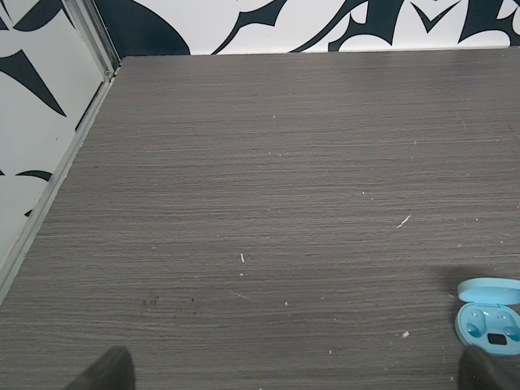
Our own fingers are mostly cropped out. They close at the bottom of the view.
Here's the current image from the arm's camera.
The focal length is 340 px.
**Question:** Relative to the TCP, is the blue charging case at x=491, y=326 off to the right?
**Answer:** Yes

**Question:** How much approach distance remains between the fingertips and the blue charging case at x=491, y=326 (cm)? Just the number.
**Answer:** 14.8

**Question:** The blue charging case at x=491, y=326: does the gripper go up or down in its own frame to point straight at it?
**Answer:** down

